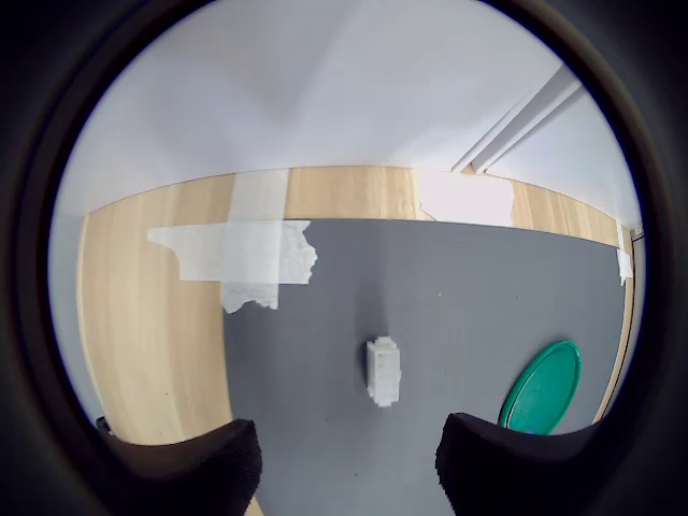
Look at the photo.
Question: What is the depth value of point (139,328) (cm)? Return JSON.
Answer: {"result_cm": 13.3}

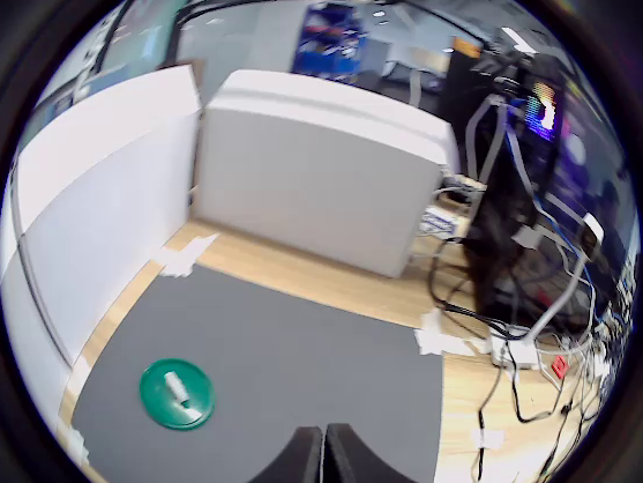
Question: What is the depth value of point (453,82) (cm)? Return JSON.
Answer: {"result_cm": 48.1}

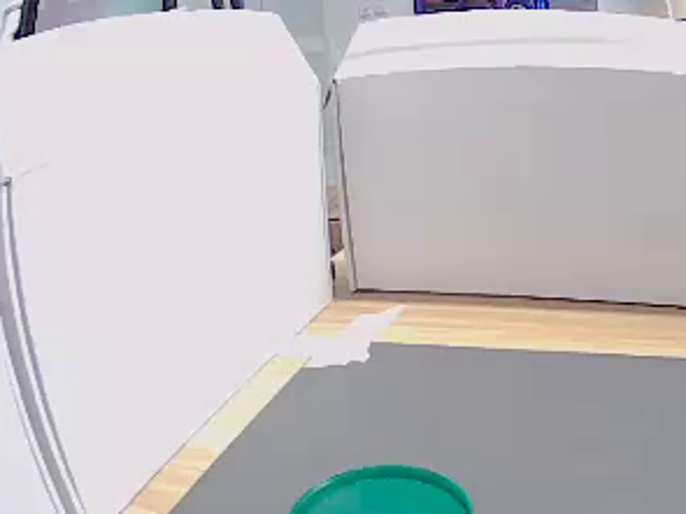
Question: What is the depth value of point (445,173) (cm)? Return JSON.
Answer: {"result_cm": 51.0}

